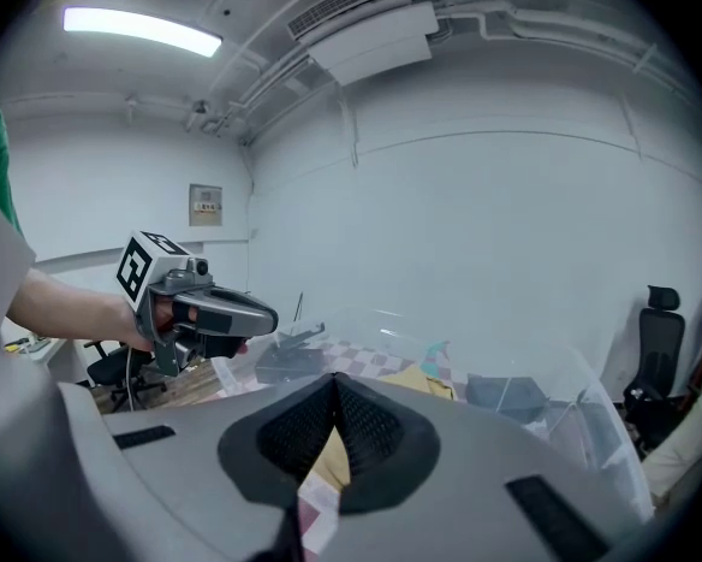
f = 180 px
The z-distance from the camera to the point at (439, 224) is 4.2 feet.
The point at (192, 335) lies at a distance from the point at (399, 120) of about 6.3 feet.
The camera depth at the point at (414, 214) is 4.5 feet.
The camera is separated from the point at (265, 344) by 1.2 feet.
